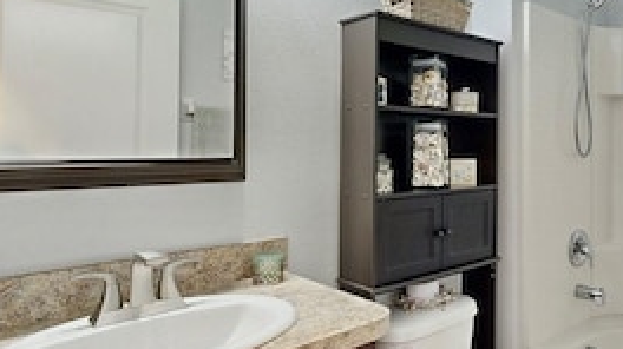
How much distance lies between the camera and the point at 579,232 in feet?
6.76

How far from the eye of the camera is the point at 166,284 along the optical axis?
4.58 ft

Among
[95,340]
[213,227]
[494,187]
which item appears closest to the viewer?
[95,340]

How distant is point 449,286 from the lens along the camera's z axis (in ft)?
6.37

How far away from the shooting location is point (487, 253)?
1852 mm

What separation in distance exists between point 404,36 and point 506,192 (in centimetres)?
73

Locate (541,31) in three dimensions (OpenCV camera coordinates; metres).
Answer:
(0.91, -0.57, 1.88)

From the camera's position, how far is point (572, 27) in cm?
200

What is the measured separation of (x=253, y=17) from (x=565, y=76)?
4.15 ft

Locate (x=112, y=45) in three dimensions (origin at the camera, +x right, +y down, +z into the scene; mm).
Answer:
(-416, -305, 1418)

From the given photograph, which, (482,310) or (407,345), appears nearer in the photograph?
(407,345)

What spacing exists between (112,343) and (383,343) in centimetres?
65

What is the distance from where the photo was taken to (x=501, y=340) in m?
1.94

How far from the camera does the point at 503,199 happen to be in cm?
190

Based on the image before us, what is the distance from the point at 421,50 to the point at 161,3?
0.76 meters

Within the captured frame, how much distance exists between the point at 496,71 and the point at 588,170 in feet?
2.28

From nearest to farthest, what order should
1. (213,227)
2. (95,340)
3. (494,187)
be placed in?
(95,340) → (213,227) → (494,187)

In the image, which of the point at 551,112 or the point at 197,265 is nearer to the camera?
the point at 197,265

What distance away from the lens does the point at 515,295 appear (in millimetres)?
1877

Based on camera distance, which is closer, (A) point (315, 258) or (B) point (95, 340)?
(B) point (95, 340)

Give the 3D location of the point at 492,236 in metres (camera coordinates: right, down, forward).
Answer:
(0.68, 0.24, 1.87)

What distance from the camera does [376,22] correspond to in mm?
1562

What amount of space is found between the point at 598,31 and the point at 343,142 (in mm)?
1358
